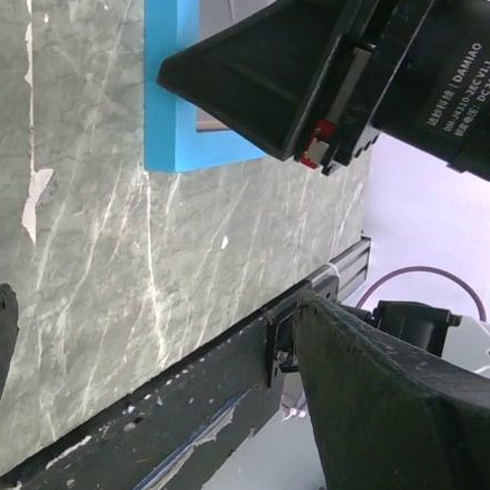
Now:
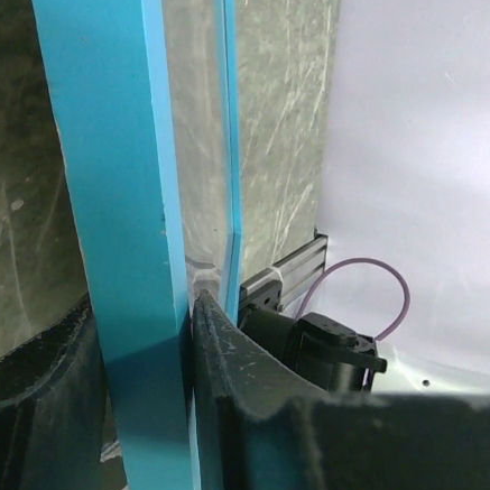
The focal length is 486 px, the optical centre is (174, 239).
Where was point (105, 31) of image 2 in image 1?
out of view
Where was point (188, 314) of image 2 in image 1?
moved
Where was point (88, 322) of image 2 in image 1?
on the gripper
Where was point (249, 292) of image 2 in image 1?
[313, 285]
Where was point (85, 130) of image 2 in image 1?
moved
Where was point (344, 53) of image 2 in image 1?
hidden
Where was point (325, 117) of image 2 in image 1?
hidden
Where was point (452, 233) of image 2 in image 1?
out of view
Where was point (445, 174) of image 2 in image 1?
out of view
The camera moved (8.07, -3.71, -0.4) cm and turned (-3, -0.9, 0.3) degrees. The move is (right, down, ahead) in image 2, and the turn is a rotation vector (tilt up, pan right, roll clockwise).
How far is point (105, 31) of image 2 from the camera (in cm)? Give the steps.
Same point in image 1: out of view, so can't triangulate
Estimated depth ≈ 8.5 cm
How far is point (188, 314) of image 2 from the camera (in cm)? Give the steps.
Same point in image 1: it moved, so can't triangulate
Estimated depth ≈ 12.1 cm
